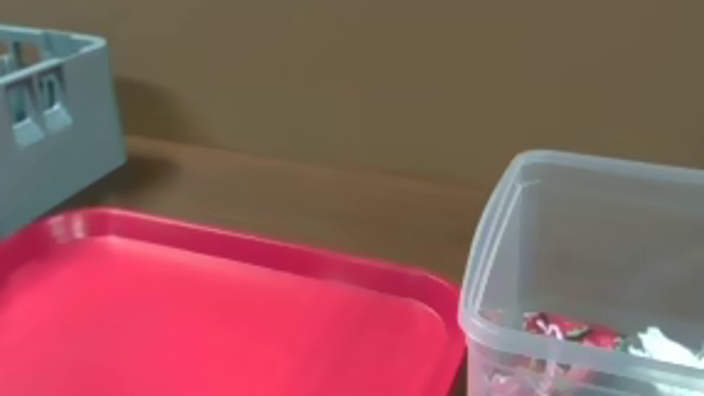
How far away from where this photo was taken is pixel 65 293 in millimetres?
472

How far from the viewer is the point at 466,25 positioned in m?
0.589

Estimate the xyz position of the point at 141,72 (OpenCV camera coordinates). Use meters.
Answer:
(-0.182, -0.109, 0.696)

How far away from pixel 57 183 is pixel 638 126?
16.72 inches

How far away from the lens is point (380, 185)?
632 millimetres

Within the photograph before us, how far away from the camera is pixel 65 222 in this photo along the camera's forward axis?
0.532 meters

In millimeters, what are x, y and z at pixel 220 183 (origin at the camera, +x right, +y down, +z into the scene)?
(-103, -11, 629)

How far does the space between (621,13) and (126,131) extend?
0.431 metres

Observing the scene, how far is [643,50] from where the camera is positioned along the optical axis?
55.5cm

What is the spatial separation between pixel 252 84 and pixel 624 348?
1.251 feet

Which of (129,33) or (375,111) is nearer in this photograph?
(375,111)

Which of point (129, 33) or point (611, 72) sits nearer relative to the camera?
point (611, 72)

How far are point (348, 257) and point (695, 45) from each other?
0.917ft

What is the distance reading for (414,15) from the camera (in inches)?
23.55

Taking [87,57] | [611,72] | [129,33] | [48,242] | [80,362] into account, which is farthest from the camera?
[129,33]

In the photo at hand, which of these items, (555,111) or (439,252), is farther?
(555,111)

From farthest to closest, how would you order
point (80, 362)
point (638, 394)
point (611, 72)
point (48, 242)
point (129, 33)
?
point (129, 33), point (611, 72), point (48, 242), point (80, 362), point (638, 394)

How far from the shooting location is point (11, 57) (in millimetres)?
659

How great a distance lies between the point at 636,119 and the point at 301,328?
297 millimetres

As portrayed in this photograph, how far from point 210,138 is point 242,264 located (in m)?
0.220

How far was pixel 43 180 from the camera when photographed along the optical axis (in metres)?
0.567

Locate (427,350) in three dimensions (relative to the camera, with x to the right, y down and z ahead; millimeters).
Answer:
(40, 82, 428)

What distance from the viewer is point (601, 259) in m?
0.423
